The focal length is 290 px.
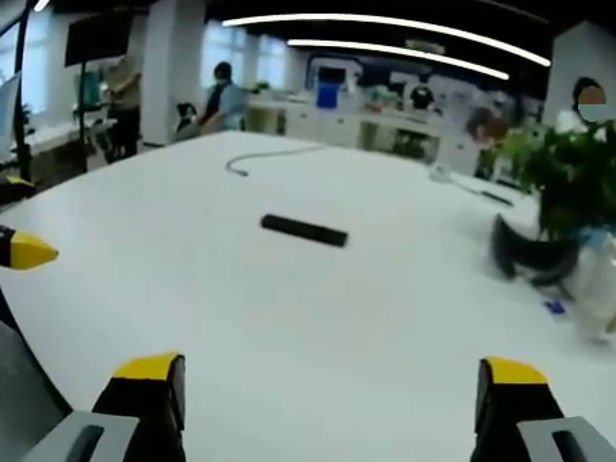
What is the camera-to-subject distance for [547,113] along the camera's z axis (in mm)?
2164

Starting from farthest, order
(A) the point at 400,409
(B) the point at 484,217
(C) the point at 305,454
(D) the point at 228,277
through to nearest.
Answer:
(B) the point at 484,217, (D) the point at 228,277, (A) the point at 400,409, (C) the point at 305,454

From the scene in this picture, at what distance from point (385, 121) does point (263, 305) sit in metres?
2.579

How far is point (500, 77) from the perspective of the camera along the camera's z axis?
2.978m

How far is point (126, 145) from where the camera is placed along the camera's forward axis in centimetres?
202.9

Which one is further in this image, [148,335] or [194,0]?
[194,0]

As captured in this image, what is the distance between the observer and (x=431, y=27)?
295.7 centimetres

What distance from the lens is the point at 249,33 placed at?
3811 millimetres

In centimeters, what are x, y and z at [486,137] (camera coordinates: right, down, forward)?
(167.3, -87.7, 221.3)

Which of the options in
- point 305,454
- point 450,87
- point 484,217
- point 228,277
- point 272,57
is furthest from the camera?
point 272,57

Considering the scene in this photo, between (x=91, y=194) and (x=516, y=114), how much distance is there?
4473 mm

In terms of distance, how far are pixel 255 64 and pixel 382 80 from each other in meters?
2.059

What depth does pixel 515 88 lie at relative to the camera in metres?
2.919

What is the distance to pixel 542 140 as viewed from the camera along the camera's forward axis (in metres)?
0.416

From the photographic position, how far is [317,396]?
0.751 feet

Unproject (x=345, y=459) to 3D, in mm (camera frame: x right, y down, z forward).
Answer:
(26, 182, 173)

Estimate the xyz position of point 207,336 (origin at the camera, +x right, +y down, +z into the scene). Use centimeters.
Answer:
(-10.8, 11.2, 27.8)

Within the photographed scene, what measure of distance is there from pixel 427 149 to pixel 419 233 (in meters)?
2.440

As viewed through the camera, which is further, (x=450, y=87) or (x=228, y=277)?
(x=450, y=87)

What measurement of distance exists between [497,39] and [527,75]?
673 mm

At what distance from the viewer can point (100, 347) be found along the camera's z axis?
231 mm

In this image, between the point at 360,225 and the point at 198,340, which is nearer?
the point at 198,340

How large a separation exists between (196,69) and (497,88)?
4.295 m
